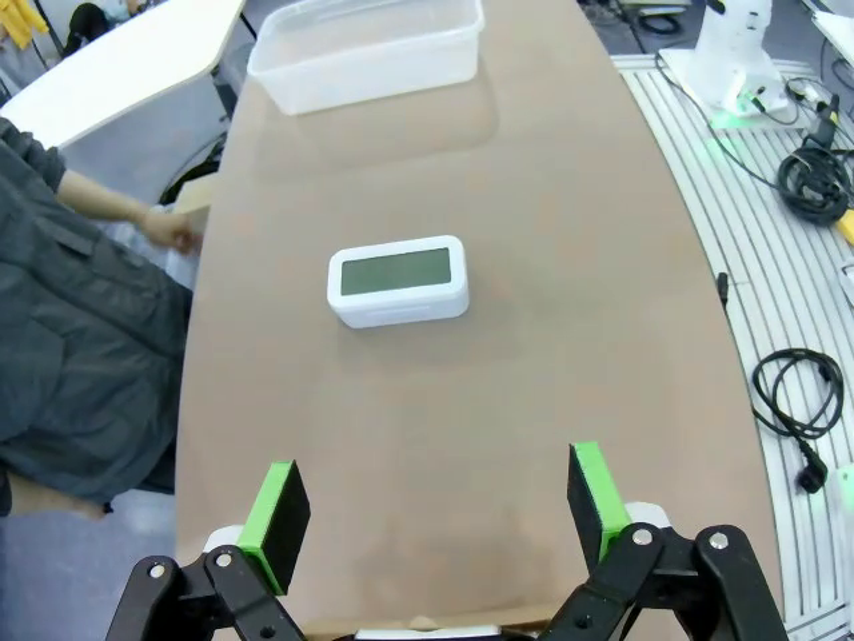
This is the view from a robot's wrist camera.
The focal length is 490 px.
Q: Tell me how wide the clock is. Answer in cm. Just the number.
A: 8.0
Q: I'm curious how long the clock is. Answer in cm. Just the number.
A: 13.6
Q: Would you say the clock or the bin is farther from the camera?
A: bin
